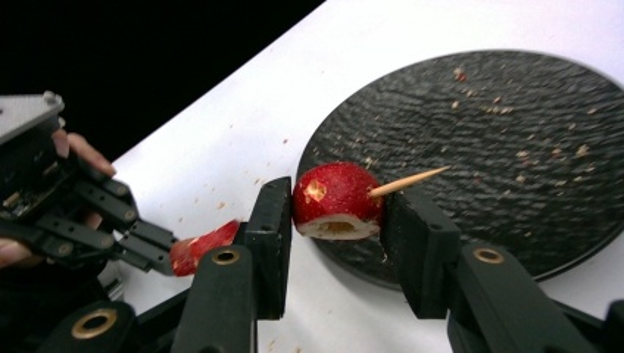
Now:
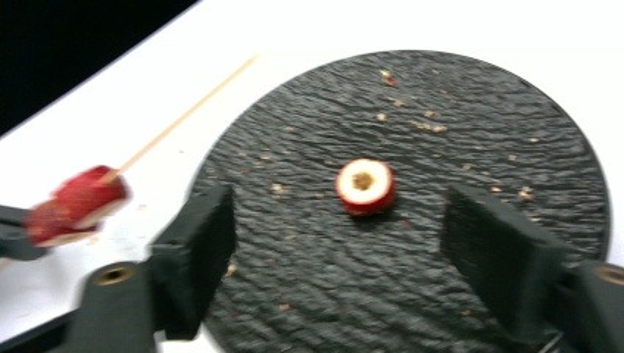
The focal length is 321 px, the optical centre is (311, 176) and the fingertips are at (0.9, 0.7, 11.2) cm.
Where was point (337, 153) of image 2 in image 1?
[418, 134]
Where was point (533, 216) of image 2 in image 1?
[589, 167]
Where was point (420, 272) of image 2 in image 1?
[489, 213]
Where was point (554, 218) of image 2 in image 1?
[607, 166]
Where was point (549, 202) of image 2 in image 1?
[604, 155]
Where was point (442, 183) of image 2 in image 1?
[509, 150]
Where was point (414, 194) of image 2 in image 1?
[484, 160]
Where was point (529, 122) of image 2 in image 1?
[587, 99]
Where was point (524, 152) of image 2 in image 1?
[582, 121]
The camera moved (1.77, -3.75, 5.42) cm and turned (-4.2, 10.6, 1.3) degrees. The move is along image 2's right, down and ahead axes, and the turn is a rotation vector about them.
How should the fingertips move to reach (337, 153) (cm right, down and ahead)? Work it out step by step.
In image 1: (418, 134)
Lens distortion: small
Corrected for the turn = (418, 134) rotated by (4.2, -10.6, -1.3) degrees = (355, 110)
Parallax in y = 110 - 153 = -43 px
Pixels from centre = 110 - 176 = -66 px
Depth = (focal length · move down - pixels from centre · move ahead) / parallax = (321 · (-3.75) - (-66) · 5.42) / (-43) = (-1203.75 - (-357.72)) / (-43) = -846.03 / (-43) = 19.7 cm
Right of the camera = (x - centre x) · depth / focal length = (337 - 311) · 19.7 / 321 = 1.6 cm
Down from the camera = (y - centre y) · depth / focal length = (153 - 176) · 19.7 / 321 = -1.4 cm
From the fingertips = (right, down, depth) - fingertips = (1.6, -1.4, 19.7) - (0.9, 0.7, 11.2) = (0.7, -2.1, 8.5) cm
Would the fingertips close on that exact spot? no
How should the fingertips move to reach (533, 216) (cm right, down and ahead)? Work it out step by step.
In image 1: (589, 167)
Lens distortion: small
Corrected for the turn = (589, 167) rotated by (4.2, -10.6, -1.3) degrees = (499, 141)
Parallax in y = 141 - 216 = -75 px
Pixels from centre = 141 - 176 = -35 px
Depth = (focal length · move down - pixels from centre · move ahead) / parallax = (321 · (-3.75) - (-35) · 5.42) / (-75) = (-1203.75 - (-189.7)) / (-75) = -1014.05 / (-75) = 13.5 cm
Right of the camera = (x - centre x) · depth / focal length = (533 - 311) · 13.5 / 321 = 9.3 cm
Down from the camera = (y - centre y) · depth / focal length = (216 - 176) · 13.5 / 321 = 1.7 cm
From the fingertips = (right, down, depth) - fingertips = (9.3, 1.7, 13.5) - (0.9, 0.7, 11.2) = (8.4, 1.0, 2.3) cm
Would the fingertips close on that exact spot? no
